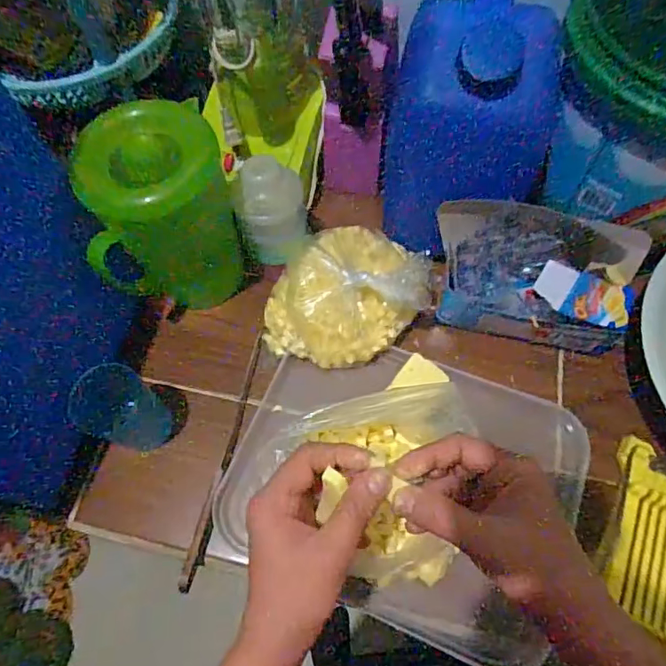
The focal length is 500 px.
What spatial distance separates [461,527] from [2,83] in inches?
19.75

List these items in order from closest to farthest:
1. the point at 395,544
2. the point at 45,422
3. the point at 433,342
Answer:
the point at 395,544
the point at 45,422
the point at 433,342

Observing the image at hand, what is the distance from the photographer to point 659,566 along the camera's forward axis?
16.55 inches

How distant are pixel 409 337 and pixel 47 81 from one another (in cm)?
42.7

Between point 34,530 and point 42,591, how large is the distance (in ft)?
0.17

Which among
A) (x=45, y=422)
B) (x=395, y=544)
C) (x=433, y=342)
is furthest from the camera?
(x=433, y=342)

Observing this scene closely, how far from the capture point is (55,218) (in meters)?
0.49

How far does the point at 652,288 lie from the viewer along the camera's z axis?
0.48 meters

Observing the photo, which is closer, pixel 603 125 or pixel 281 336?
pixel 603 125

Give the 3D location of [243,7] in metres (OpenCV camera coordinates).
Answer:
(-0.093, -0.338, 0.517)

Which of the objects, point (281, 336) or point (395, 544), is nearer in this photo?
point (395, 544)

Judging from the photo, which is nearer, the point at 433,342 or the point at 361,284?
the point at 361,284

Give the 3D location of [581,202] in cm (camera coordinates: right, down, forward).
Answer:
(23.0, -12.1, 46.1)

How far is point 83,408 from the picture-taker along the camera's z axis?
18.94 inches

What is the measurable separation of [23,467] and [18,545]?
6.5 centimetres

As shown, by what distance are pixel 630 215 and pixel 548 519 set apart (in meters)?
0.28

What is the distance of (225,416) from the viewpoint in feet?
1.74

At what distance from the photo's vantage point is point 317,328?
19.53 inches

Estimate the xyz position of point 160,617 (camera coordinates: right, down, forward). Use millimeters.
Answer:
(-231, 381, 665)

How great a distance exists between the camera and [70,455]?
0.47 meters

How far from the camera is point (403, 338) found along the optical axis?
546 millimetres

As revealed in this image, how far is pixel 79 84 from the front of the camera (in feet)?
1.56

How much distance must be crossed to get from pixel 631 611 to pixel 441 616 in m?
0.15
